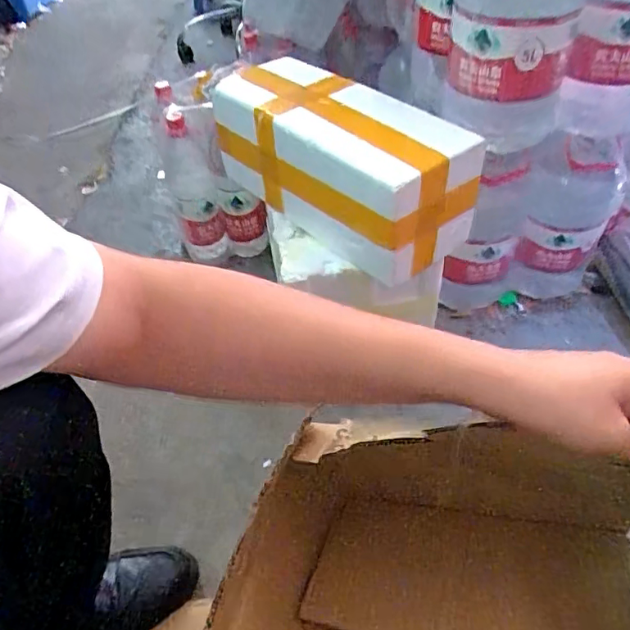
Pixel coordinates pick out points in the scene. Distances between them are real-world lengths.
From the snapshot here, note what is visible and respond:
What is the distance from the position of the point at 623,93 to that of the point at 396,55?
76.8cm

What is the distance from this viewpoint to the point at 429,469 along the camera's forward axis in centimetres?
41.9

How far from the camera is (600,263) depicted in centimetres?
105.8

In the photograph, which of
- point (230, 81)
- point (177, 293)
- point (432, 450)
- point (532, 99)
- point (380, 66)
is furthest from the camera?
point (380, 66)

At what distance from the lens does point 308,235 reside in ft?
2.64

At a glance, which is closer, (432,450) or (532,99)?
(432,450)

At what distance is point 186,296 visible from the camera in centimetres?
35.0

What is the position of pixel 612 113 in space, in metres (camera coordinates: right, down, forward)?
(0.419, -0.284, 0.738)

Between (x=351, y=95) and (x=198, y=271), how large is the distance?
50.3 centimetres

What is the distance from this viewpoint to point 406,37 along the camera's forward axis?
1130mm

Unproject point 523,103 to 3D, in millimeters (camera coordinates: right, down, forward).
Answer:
(286, -291, 722)

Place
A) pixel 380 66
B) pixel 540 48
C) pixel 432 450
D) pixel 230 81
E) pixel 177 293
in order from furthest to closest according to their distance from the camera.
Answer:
pixel 380 66 → pixel 230 81 → pixel 540 48 → pixel 432 450 → pixel 177 293

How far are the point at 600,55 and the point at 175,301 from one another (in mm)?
655

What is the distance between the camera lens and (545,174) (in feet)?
2.72

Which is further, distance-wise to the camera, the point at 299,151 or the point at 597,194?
the point at 597,194

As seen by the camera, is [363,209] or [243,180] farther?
[243,180]

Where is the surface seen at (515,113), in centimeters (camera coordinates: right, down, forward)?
(28.1, -28.2, 73.5)

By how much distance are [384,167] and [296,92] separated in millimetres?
223

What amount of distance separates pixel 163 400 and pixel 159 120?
0.54m

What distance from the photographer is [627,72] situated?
0.69m

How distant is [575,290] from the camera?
39.96 inches

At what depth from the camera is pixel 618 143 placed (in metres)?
0.78

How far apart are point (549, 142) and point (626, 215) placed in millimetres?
340
